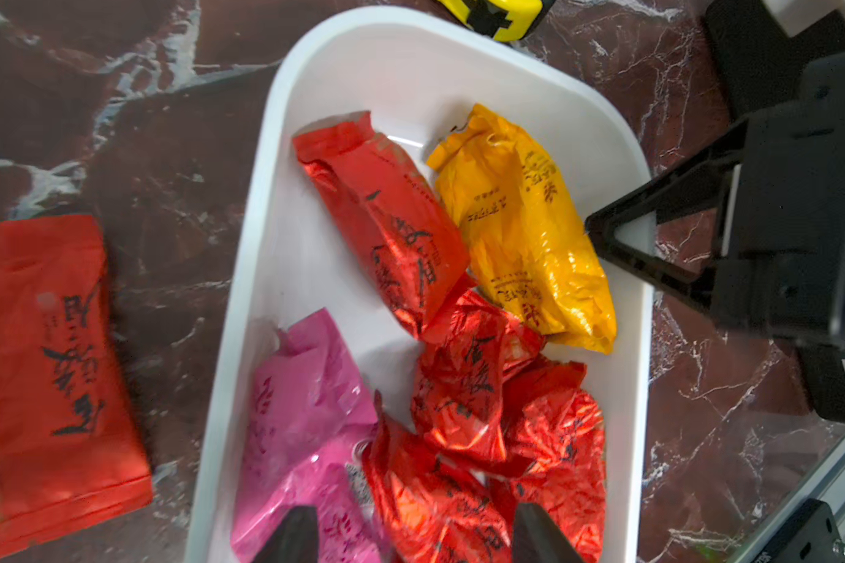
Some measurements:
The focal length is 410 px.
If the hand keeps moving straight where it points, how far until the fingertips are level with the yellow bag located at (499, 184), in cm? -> Around 12.1 centimeters to go.
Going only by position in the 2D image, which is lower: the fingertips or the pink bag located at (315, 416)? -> The fingertips are lower in the 2D image.
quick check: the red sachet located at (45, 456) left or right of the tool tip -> I'm going with left.
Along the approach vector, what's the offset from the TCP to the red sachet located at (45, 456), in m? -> About 0.041 meters along the axis.
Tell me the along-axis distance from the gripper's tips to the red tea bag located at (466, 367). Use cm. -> Approx. 7.8 centimeters.
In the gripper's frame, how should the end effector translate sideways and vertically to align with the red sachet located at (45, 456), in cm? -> Move 12.9 centimeters to the left and 2.6 centimeters down.
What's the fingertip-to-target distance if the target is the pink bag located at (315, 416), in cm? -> 5.8 centimeters from the fingertips.
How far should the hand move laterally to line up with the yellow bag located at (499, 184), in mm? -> 38 millimeters to the right, roughly.
